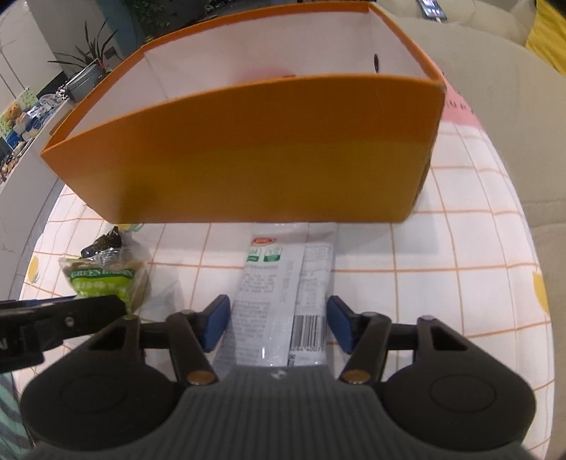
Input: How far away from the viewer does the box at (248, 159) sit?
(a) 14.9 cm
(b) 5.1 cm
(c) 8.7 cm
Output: (a)
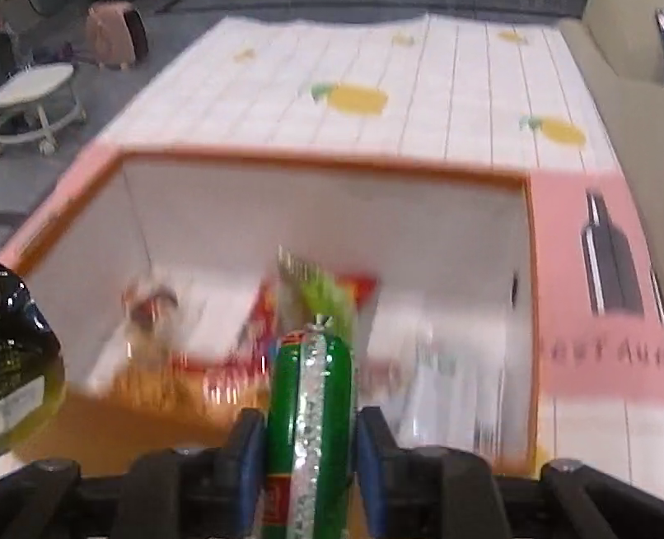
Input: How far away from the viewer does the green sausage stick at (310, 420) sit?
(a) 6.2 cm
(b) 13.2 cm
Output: (b)
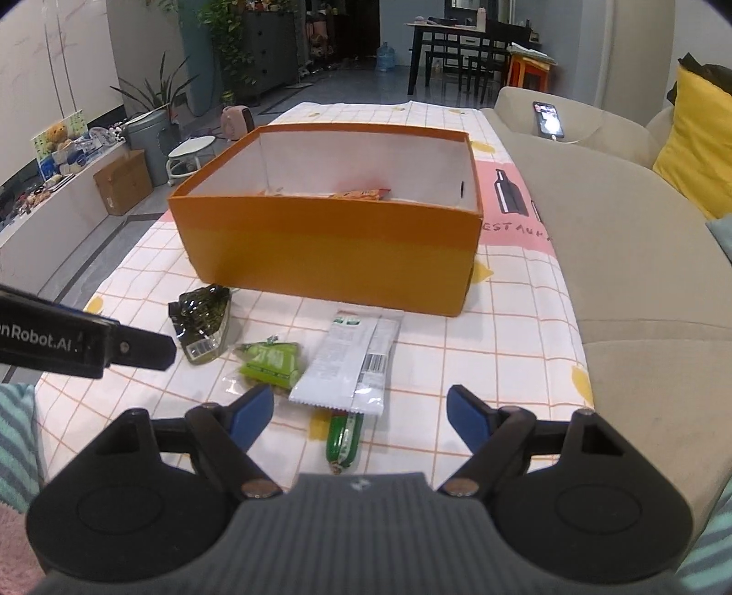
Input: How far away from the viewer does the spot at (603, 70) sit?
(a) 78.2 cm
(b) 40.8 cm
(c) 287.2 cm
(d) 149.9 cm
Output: (d)
